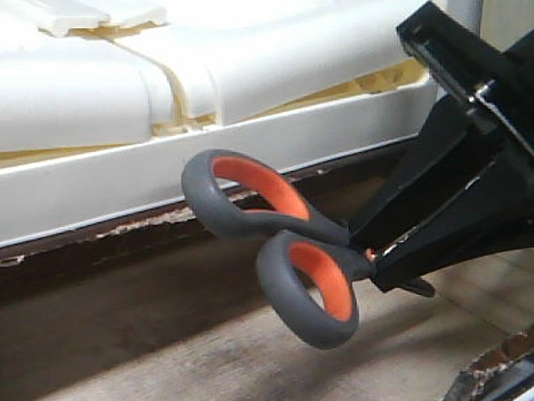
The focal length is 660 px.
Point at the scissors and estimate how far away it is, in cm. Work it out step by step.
Location: (310, 244)
Edges: (196, 154), (359, 317)
Span in pixels = √((359 - 196)² + (317 - 154)²) = 231 px
Actual span ≈ 7.7 cm
Distance from the camera = focal length · actual span / span in pixels = 660 · 7.7 / 231 = 22.0 cm
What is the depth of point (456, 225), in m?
0.255
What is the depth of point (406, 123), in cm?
34.2
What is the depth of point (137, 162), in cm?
25.4
